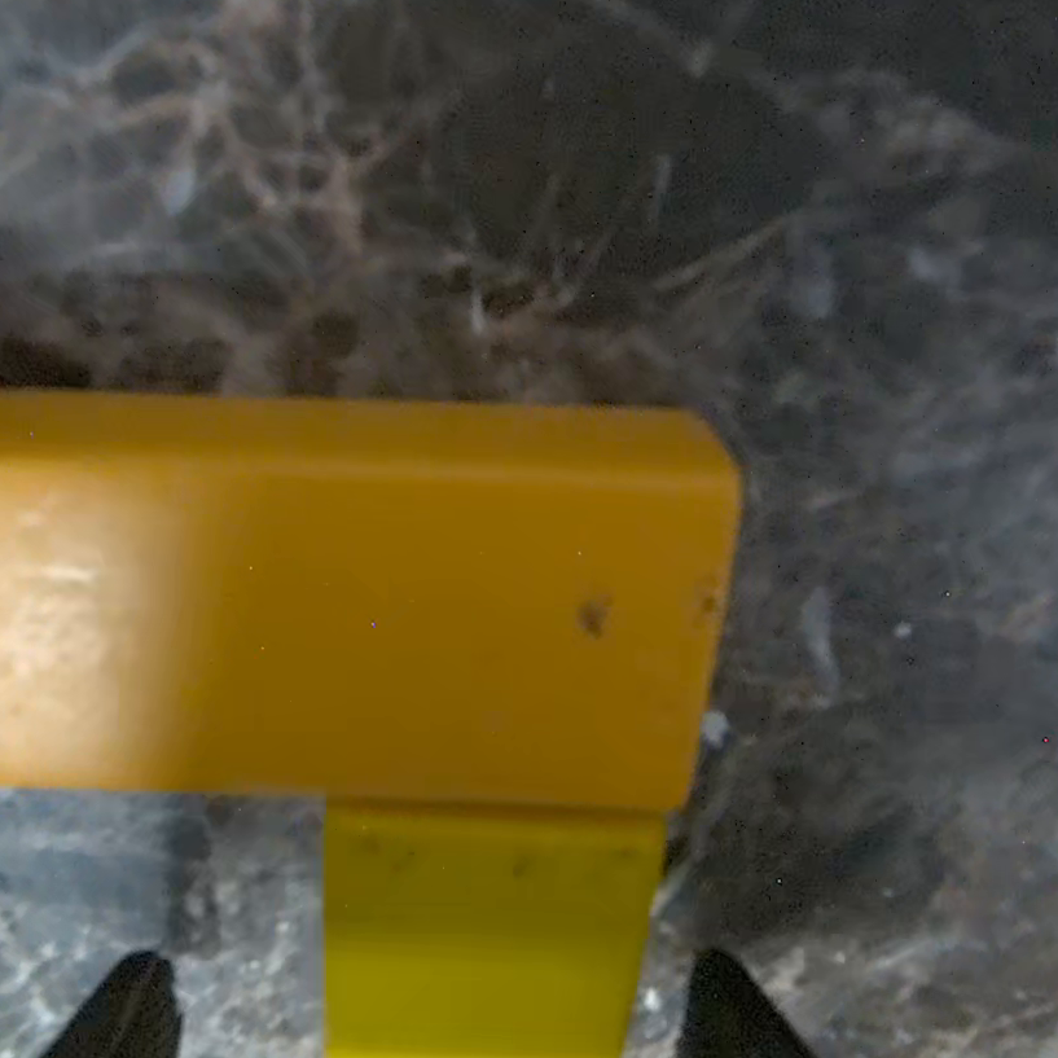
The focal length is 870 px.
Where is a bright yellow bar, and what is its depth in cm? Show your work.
Position in the image: (479, 1027)
Edges: (325, 1027), (627, 1027)
Span in the image = 627 - 325 = 302 px
Real span ≈ 2.9 cm
Distance from the camera = focal length × real span / span in the image = 870 × 2.9 / 302 = 8.4 cm
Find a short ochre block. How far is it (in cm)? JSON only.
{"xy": [330, 597], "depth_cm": 6.8}
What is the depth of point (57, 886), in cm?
9.9
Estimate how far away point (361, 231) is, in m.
0.07
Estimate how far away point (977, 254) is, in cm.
6.9
